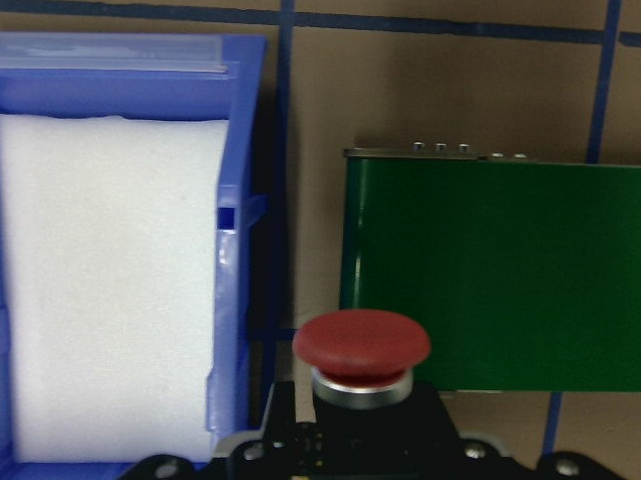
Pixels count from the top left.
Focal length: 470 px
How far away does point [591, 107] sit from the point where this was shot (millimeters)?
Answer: 352
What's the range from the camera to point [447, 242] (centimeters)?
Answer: 29.6
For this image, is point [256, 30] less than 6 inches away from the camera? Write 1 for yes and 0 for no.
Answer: 0
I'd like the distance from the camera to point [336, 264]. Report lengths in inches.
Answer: 14.5
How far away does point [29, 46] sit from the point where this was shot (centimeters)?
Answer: 29.1
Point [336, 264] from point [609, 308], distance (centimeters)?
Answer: 18.9
